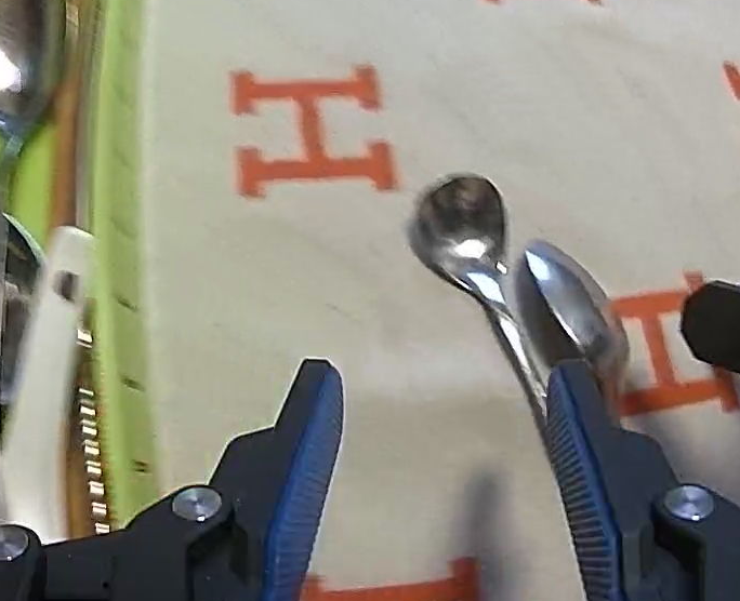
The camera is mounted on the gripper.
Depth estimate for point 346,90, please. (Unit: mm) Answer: 202
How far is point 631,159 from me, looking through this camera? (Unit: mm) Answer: 198
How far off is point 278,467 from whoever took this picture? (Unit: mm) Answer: 94
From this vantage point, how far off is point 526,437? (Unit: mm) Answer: 173
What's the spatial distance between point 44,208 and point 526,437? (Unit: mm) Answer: 154
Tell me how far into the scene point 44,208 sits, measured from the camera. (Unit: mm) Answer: 185
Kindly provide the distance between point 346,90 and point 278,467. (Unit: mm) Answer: 140
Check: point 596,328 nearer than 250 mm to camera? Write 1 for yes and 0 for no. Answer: 1
